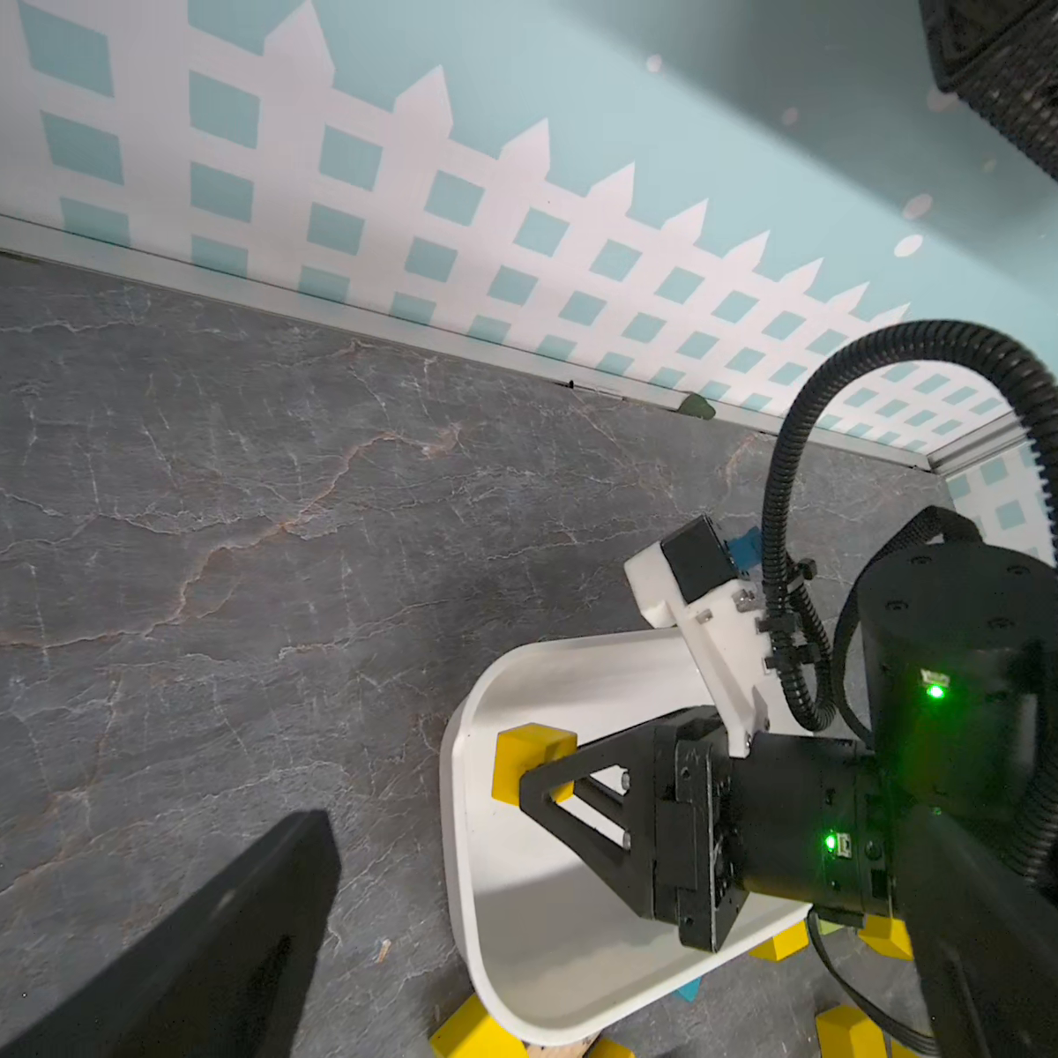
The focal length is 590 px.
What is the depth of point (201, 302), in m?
0.346
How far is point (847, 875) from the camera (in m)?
0.204
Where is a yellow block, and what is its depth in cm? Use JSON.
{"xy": [535, 743], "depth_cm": 28.9}
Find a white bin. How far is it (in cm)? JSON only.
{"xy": [564, 957], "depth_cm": 31.9}
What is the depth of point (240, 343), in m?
0.350
